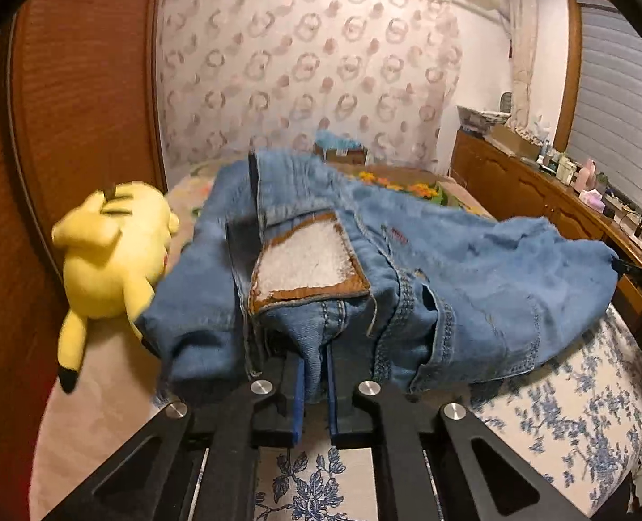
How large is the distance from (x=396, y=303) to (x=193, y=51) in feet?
6.623

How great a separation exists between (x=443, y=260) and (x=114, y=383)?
51.6 cm

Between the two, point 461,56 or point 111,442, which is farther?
point 461,56

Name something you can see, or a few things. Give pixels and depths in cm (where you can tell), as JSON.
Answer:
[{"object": "blue-flowered white sheet", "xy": [569, 413]}, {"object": "wooden louvred wardrobe", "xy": [78, 123]}, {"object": "yellow plush toy", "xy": [108, 252], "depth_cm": 35.3}]

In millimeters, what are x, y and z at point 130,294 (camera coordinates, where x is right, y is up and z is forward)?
(-295, -51, 355)

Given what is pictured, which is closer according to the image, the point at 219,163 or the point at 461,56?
the point at 219,163

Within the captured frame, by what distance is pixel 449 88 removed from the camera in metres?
1.611

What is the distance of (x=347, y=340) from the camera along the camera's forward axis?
0.339 feet

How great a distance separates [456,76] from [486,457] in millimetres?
2287

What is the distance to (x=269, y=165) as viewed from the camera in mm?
195

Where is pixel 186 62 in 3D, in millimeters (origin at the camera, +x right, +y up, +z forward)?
(-880, 1321, 1323)

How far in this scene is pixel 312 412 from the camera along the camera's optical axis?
163 mm

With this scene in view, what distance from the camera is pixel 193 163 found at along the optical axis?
5.825ft

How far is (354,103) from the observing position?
5.534ft

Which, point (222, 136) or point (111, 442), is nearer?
point (111, 442)

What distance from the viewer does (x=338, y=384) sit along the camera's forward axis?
77mm

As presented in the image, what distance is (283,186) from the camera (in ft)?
0.633

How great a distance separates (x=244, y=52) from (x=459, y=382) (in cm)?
196.4
